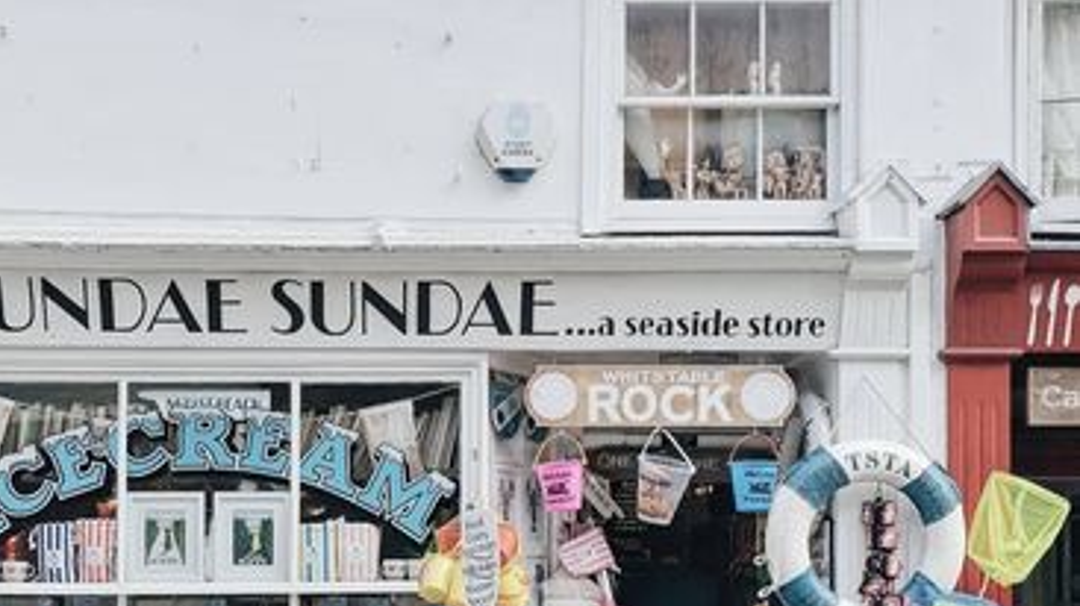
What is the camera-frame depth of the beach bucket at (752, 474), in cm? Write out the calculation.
Edges: (755, 442), (755, 515)
Physical size across the view ≈ 34.9 cm
Size in pixels = 515 − 442 = 73 px
Focal length ≈ 1860 px
Distance = focal length × physical size ÷ size in pixels = 1860 × 34.9 ÷ 73 = 889.2 cm
